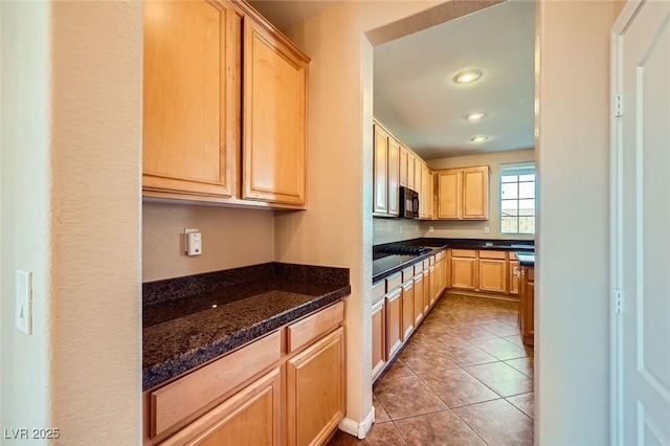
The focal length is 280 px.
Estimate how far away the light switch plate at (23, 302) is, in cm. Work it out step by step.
Edges: (23, 270), (23, 333)
True size ≈ 11.6 cm
Size in pixels = 333 - 270 = 63 px
Distance = focal length * true size / size in pixels = 280 * 11.6 / 63 = 51.6 cm
